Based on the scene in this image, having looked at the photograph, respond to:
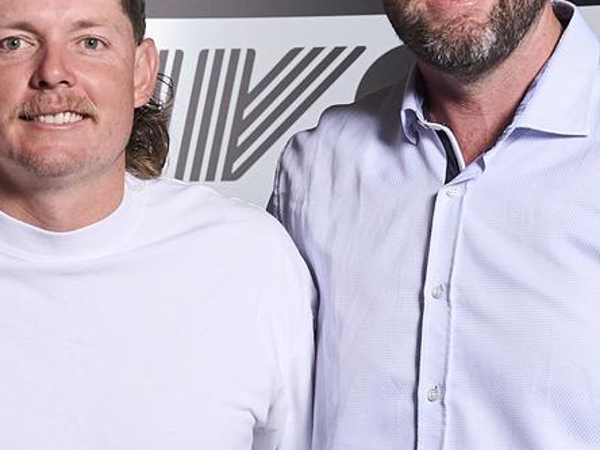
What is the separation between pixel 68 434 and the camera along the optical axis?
1.57 m

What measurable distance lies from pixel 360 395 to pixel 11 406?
0.40 meters

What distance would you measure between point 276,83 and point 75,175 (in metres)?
1.46

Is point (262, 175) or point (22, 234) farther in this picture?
point (262, 175)

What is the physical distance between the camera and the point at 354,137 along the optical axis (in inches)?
71.8

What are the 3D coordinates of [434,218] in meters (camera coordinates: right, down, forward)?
(0.15, -0.01, 1.67)

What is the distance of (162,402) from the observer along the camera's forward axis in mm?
1610

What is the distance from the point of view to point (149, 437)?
5.22 ft

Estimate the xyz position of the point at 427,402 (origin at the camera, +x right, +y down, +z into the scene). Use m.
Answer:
(0.14, 0.20, 1.64)

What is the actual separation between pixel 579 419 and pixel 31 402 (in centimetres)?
59

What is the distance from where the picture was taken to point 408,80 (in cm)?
177

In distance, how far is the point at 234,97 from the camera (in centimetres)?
306

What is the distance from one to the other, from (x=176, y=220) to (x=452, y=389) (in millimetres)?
385

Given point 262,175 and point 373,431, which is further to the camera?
point 262,175

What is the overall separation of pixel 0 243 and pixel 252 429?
37cm

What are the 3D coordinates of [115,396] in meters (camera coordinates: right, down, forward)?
(-0.21, 0.19, 1.59)

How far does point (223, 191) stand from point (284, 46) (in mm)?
334

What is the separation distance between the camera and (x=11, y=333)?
1.60m

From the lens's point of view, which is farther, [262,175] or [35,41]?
[262,175]

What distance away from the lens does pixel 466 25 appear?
162 centimetres

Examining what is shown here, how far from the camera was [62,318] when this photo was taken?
1.62m
